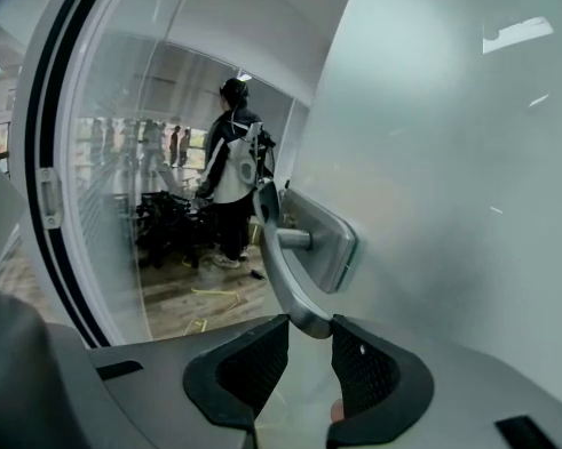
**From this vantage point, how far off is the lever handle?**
0.109 m

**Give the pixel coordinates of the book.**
This photo doesn't show any book.

